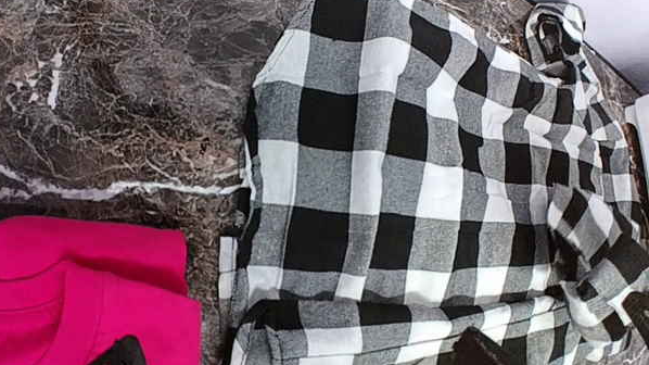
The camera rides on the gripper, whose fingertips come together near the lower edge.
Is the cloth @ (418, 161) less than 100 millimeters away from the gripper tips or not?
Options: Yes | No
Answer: No
